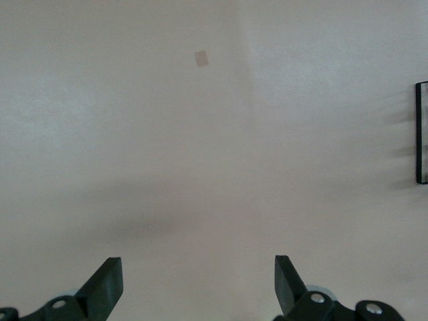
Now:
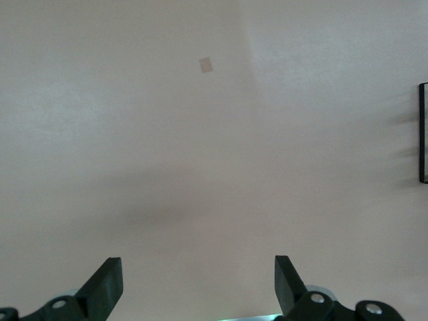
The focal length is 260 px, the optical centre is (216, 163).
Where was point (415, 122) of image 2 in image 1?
[412, 122]
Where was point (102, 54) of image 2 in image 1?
[93, 44]
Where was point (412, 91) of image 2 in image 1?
[409, 90]
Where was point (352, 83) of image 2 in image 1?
[350, 81]
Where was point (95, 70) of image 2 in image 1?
[85, 61]
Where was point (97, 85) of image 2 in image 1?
[86, 77]
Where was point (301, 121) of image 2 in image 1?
[299, 118]
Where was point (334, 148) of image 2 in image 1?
[331, 146]
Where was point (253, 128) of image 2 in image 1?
[249, 124]
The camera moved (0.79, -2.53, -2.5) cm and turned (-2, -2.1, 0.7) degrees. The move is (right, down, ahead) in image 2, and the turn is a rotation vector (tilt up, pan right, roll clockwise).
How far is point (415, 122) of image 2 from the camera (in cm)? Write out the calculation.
Same point in image 1: (412, 122)
Lens distortion: small
With the camera's turn undone = (412, 122) rotated by (2, 2.1, -0.7) degrees = (428, 109)
Parallax in x = 428 − 415 = 13 px
Pixels from centre = 428 − 216 = 212 px
Depth = (focal length × move right − pixels from centre × move ahead) / parallax = (260 × 0.79 − 212 × (-2.5)) / 13 = (205.4 − (-530)) / 13 = 735.4 / 13 = 56.6 cm
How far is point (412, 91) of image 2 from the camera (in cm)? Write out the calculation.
Same point in image 1: (409, 90)
Lens distortion: small
With the camera's turn undone = (409, 90) rotated by (2, 2.1, -0.7) degrees = (425, 75)
Parallax in y = 75 − 91 = -16 px
Pixels from centre = 75 − 163 = -88 px
Depth = (focal length × move down − pixels from centre × move ahead) / parallax = (260 × (-2.53) − (-88) × (-2.5)) / (-16) = (-657.8 − 220) / (-16) = -877.8 / (-16) = 54.9 cm
